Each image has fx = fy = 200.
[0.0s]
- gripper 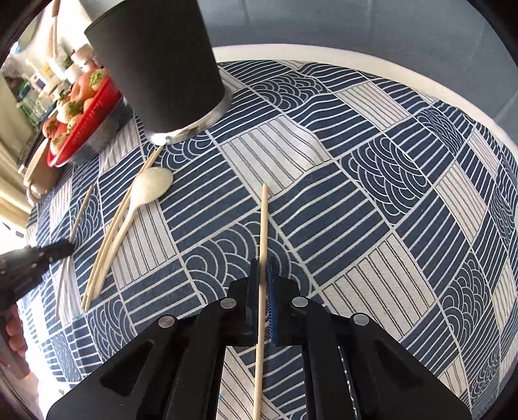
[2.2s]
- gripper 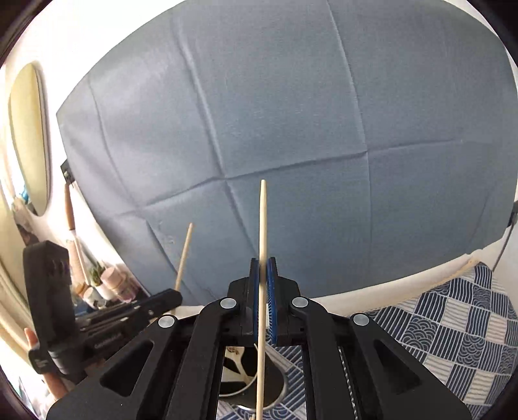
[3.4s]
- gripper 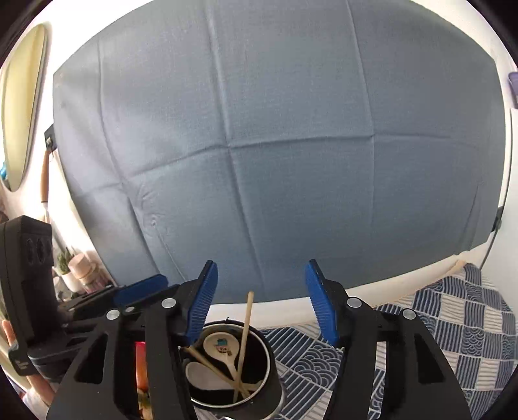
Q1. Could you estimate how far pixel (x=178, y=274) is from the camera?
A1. 14.1 inches

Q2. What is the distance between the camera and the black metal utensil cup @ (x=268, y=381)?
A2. 5.0 inches

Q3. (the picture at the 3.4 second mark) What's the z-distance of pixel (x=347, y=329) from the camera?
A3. 2.5 inches

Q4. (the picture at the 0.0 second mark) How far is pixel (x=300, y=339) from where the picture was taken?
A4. 2.3 inches

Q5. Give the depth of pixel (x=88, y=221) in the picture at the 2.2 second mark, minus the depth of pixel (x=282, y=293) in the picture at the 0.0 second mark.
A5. 11.9 inches

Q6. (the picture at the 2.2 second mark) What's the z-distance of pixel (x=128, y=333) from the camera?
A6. 4.1 inches

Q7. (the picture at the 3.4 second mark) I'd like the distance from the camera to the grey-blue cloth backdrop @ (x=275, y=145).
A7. 9.8 inches

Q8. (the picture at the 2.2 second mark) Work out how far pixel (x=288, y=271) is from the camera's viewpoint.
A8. 14.3 inches

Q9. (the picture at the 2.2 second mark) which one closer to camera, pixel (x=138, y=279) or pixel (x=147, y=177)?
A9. pixel (x=147, y=177)

